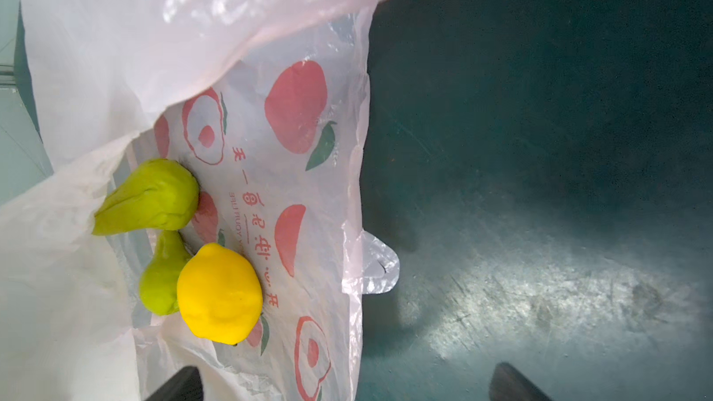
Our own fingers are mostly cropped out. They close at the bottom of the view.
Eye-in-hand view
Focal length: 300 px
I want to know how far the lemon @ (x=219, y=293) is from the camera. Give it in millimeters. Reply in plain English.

The estimated depth of the lemon @ (x=219, y=293) from the camera is 251 mm.

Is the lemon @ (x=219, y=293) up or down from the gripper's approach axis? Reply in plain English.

In the gripper's frame, pointing straight at the lemon @ (x=219, y=293) requires the gripper to move down.

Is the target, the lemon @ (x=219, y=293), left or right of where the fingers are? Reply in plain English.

With the gripper as reference, the lemon @ (x=219, y=293) sits to the left.

